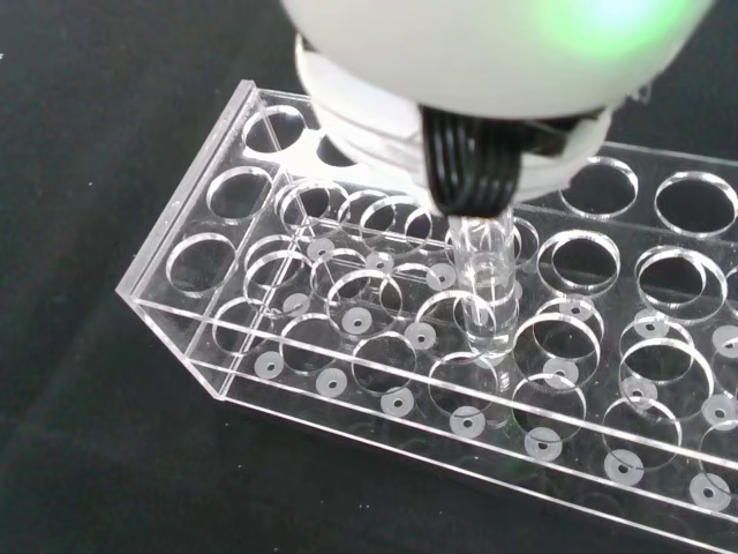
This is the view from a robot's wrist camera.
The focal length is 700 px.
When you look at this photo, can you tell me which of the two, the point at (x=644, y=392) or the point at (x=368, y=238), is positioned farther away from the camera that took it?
the point at (x=368, y=238)
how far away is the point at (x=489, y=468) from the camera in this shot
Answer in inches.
about 8.6 in
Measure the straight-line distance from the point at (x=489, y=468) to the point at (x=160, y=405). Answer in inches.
about 4.5 in
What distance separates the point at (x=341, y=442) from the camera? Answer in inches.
about 9.1 in
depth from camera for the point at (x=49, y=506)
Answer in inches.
about 9.3 in
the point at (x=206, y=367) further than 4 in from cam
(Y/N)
Y
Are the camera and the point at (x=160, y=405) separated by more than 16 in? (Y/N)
N
